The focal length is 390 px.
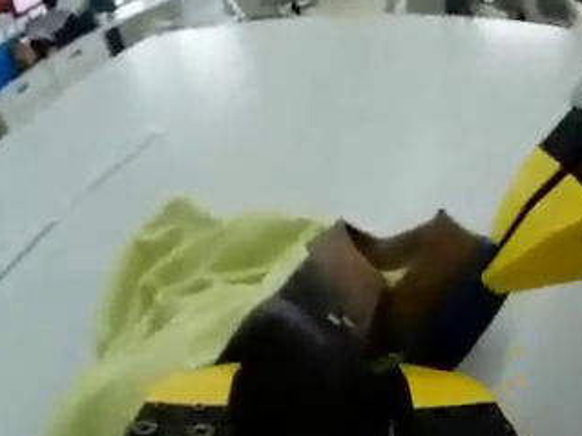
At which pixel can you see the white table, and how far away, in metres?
(320, 106), 0.394 metres

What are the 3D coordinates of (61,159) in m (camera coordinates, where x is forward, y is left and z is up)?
(0.486, 0.335, 0.081)

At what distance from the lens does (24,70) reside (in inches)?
69.66

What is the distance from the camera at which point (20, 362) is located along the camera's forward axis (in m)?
0.230

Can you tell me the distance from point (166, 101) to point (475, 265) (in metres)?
0.509

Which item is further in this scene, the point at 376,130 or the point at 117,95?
the point at 117,95

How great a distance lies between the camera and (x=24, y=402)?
0.202 m

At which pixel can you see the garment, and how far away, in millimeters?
(320, 325), 123 millimeters

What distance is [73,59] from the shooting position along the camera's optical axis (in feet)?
6.282

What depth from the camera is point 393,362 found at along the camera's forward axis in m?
0.120

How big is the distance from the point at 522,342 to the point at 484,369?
0.085 feet

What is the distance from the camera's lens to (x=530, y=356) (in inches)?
6.16

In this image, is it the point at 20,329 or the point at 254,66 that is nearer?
the point at 20,329

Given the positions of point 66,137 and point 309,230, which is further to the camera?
point 66,137

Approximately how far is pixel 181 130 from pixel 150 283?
0.852ft

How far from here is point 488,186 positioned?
0.249 m

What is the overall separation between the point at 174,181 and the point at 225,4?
7.301 ft

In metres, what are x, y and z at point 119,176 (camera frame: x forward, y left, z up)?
(0.393, 0.188, 0.044)

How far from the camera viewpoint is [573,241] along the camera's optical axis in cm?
9.0
